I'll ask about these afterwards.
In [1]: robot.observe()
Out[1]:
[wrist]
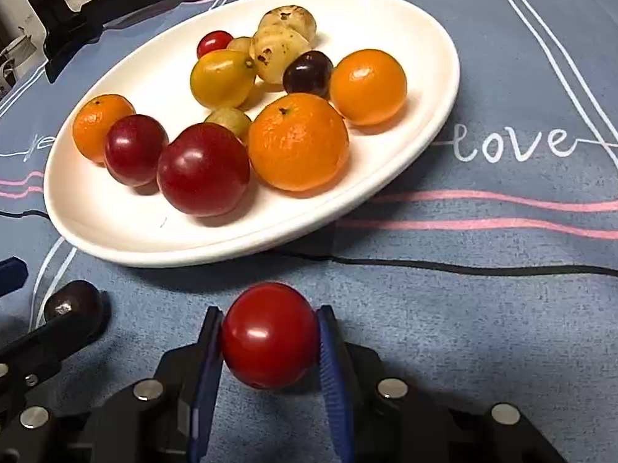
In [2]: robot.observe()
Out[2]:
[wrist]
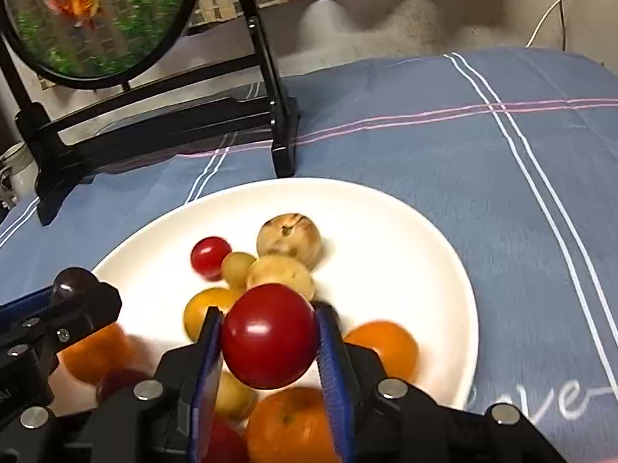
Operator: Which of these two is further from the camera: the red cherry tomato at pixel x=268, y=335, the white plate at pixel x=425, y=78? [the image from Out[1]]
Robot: Farther: the white plate
